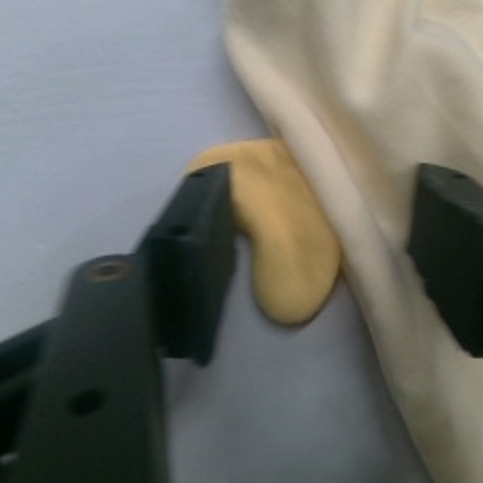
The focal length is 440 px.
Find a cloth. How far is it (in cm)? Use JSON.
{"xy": [280, 216], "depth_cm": 9.8}
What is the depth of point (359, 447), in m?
0.095
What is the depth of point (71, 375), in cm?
5.2
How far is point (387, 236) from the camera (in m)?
0.099
